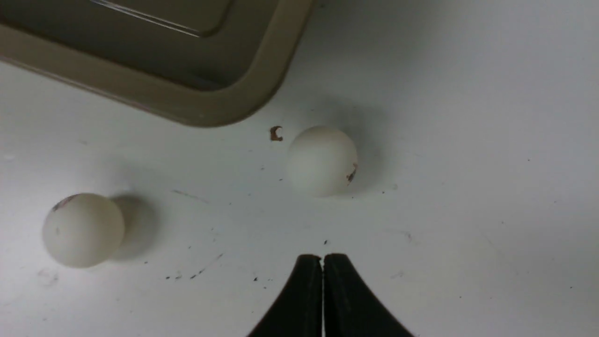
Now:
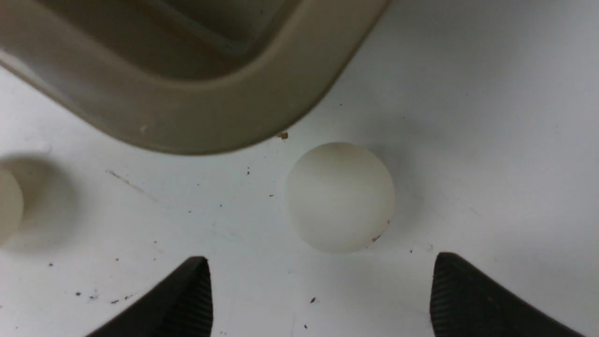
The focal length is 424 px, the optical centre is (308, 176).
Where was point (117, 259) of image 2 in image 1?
[189, 247]
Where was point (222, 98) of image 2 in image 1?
[233, 92]
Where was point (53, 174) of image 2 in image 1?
[136, 202]
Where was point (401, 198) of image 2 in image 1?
[367, 158]
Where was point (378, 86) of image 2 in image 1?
[330, 91]
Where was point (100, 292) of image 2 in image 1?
[182, 273]
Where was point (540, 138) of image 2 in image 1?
[448, 95]
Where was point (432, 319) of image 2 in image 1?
on the gripper
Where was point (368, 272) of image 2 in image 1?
[359, 213]
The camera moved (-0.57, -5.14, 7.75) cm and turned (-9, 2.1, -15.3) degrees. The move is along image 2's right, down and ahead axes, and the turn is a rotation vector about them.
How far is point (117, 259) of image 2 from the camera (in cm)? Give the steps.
Same point in image 1: (189, 247)
Lens distortion: small
Without the rotation = (189, 247) rotated by (9, -2.1, 15.3) degrees = (167, 145)
Disparity in y = 145 − 259 = -114 px
Pixels from centre = 145 − 176 = -31 px
Depth = (focal length × move down − pixels from centre × move ahead) / disparity = (424 × (-5.14) − (-31) × 7.75) / (-114) = (-2179.36 − (-240.25)) / (-114) = -1939.11 / (-114) = 17.0 cm
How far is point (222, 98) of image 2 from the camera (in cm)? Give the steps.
Same point in image 1: (233, 92)
Lens distortion: small
Without the rotation = (233, 92) rotated by (9, -2.1, 15.3) degrees = (248, 0)
Disparity in y = 0 − 98 = -98 px
Pixels from centre = 0 − 176 = -176 px
Depth = (focal length × move down − pixels from centre × move ahead) / disparity = (424 × (-5.14) − (-176) × 7.75) / (-98) = (-2179.36 − (-1364)) / (-98) = -815.36 / (-98) = 8.3 cm
